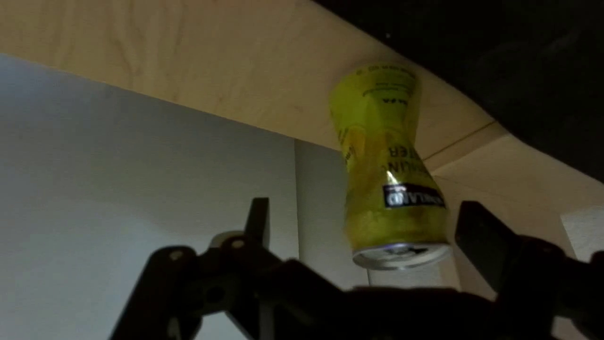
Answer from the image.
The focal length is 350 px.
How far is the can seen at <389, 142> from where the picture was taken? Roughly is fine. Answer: 20 cm
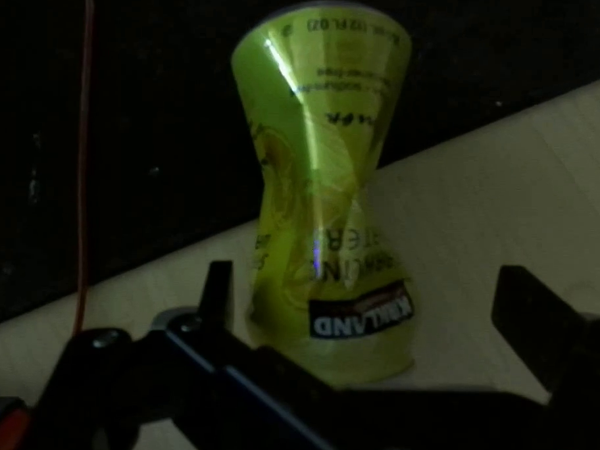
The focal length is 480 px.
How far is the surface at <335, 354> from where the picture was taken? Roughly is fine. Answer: 13 cm
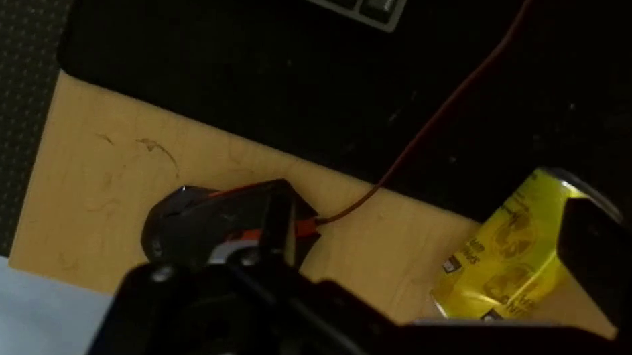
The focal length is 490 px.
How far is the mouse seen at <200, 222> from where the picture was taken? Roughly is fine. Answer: 31 cm
